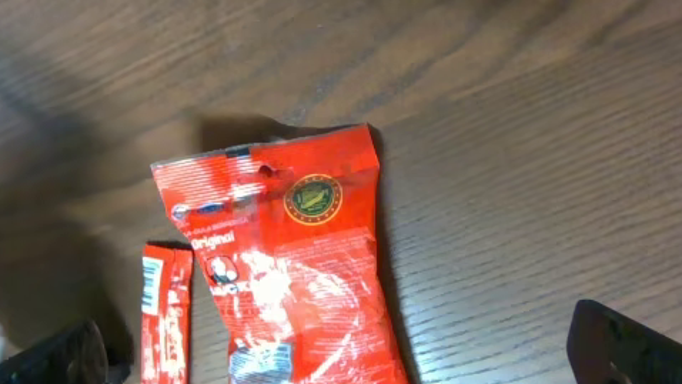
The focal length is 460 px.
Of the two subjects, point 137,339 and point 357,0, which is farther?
point 137,339

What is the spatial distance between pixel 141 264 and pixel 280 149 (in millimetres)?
122

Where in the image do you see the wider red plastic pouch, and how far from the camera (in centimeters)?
(298, 281), 22.7 centimeters

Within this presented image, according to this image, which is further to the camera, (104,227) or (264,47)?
(104,227)

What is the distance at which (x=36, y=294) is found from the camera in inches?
11.93

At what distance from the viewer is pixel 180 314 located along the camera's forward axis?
27.8 cm

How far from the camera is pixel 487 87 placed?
0.764 ft

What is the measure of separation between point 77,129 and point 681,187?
0.332 meters

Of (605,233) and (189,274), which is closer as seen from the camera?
(605,233)

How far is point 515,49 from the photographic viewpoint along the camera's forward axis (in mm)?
228

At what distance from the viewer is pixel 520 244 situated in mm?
238

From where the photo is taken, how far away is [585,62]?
22.3 centimetres

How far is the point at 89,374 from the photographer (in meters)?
0.089

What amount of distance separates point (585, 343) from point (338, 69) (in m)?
0.187

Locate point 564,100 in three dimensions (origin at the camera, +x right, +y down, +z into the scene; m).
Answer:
(0.108, -0.044, 0.227)

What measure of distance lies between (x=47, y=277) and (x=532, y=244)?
0.981ft

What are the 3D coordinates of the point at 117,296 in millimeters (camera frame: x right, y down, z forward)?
(-142, 66, 290)

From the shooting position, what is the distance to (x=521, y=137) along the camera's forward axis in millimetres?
232
